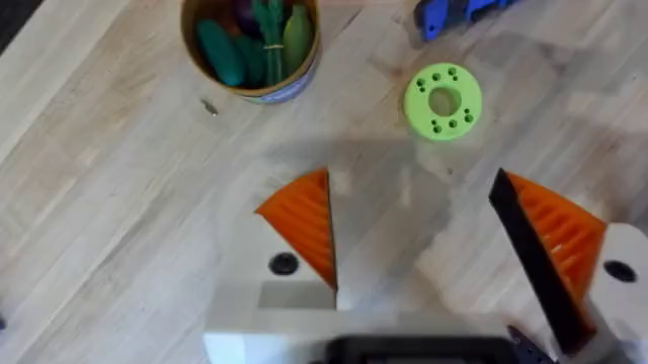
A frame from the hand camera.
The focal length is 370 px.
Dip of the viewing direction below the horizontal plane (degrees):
89
